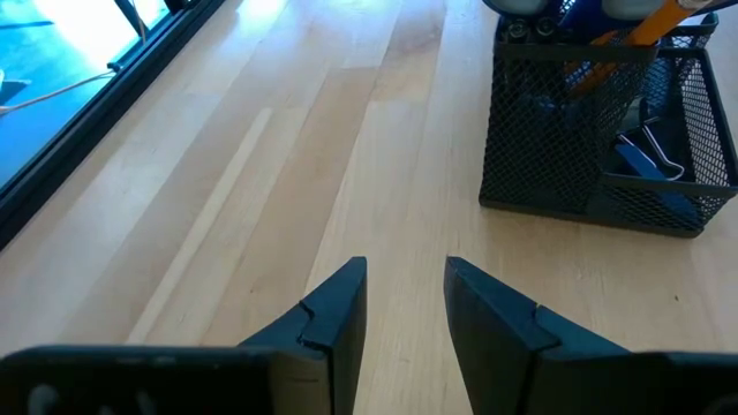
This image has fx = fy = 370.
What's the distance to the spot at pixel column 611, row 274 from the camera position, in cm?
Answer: about 17.7 cm
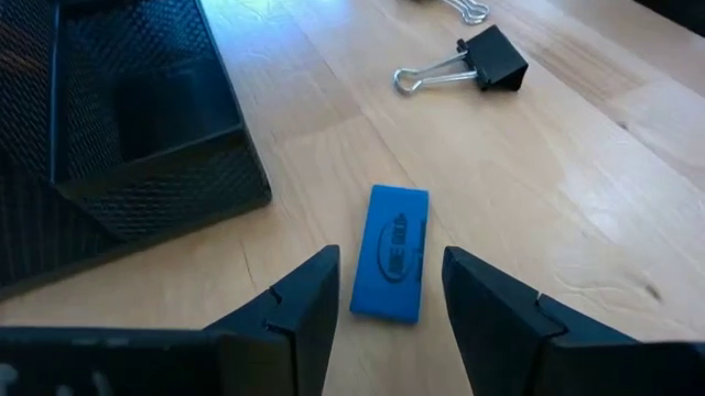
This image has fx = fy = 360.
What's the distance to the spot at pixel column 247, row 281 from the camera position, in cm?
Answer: about 10.9 cm
